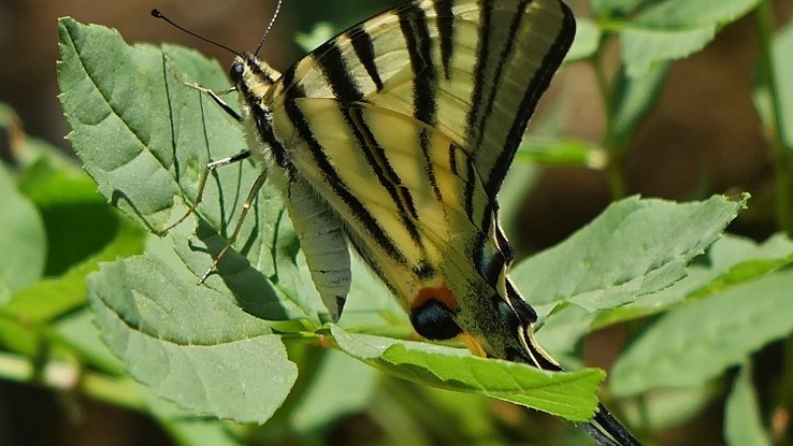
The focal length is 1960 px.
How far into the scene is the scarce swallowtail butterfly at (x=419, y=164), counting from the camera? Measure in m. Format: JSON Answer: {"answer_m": 0.235}
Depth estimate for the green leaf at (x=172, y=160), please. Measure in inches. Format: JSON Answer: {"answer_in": 7.8}
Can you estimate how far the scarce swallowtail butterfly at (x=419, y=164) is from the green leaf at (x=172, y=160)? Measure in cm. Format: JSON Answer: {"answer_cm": 4.5}
